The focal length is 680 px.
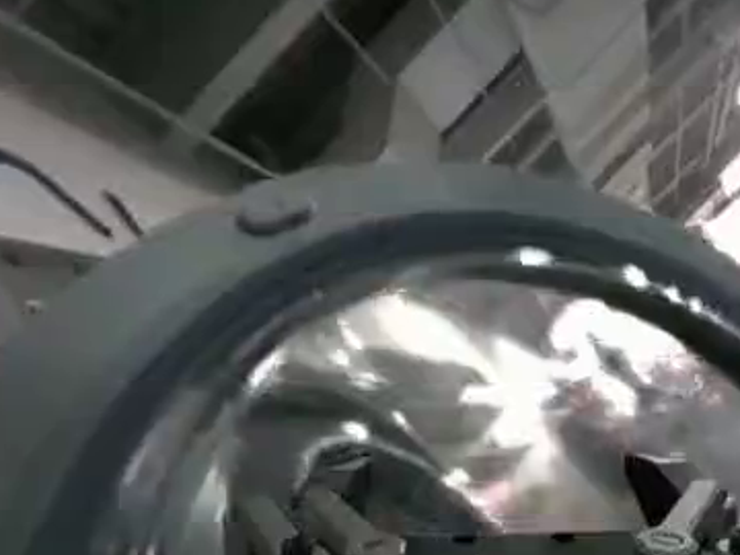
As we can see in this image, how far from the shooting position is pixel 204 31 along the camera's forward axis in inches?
172.44

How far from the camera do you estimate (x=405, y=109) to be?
5766mm

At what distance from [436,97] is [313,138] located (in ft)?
3.795

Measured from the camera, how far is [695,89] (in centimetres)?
882.7

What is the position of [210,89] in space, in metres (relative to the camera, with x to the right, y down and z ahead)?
(-1.000, -1.207, 4.662)

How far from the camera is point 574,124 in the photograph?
7567mm

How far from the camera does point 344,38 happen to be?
17.473 ft

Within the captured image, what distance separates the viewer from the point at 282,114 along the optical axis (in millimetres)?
5690

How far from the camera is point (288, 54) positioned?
5.204 metres

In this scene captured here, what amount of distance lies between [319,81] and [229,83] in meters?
1.091

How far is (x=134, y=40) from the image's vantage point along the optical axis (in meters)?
4.219

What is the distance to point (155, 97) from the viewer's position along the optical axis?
14.863 feet

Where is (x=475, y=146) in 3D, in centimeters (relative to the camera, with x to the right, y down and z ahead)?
(108.4, -131.1, 685.0)

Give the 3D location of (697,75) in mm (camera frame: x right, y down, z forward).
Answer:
(4430, -2755, 8765)

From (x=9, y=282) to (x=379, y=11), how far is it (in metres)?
5.321

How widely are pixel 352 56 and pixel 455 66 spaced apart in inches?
35.43
